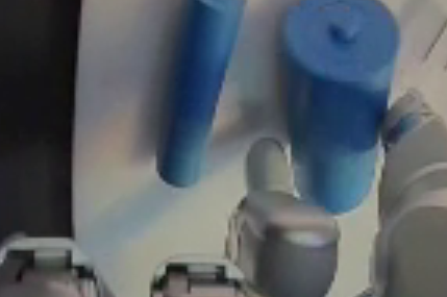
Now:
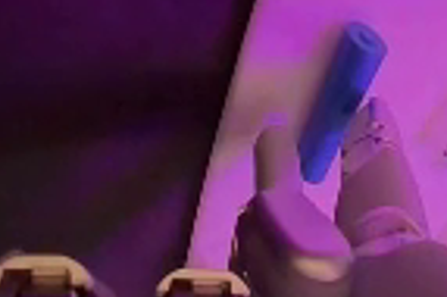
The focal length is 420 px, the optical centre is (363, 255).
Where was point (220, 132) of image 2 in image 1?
[76, 118]
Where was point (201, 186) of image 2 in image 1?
[69, 184]
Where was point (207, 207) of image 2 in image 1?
[82, 206]
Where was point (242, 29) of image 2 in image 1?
out of view
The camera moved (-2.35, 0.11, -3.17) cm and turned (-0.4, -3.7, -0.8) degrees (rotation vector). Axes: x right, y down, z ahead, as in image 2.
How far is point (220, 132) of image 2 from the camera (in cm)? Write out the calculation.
Same point in image 1: (76, 118)
Lens distortion: too large to triangulate
Estimated depth ~ 13.2 cm
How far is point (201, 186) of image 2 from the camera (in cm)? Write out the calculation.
Same point in image 1: (69, 184)
Lens distortion: too large to triangulate
Estimated depth ~ 14.8 cm
